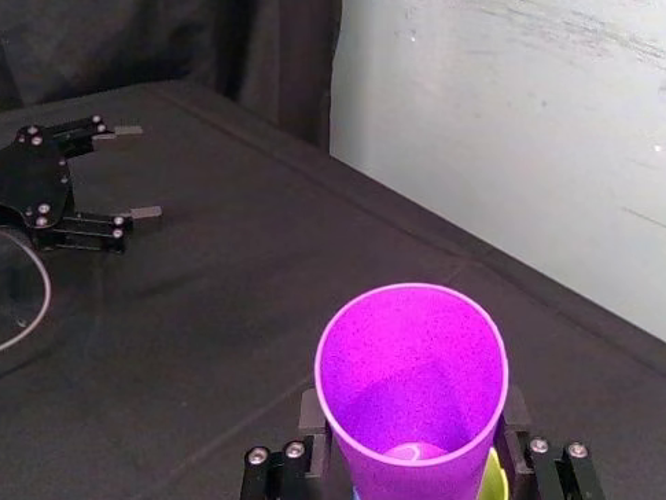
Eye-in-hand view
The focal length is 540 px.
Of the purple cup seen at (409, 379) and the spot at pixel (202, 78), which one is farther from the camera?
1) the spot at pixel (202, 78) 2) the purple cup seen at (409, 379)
1)
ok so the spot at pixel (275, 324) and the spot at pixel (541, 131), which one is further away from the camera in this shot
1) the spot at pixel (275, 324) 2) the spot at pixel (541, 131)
2)
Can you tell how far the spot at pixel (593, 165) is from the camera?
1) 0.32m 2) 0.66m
2)
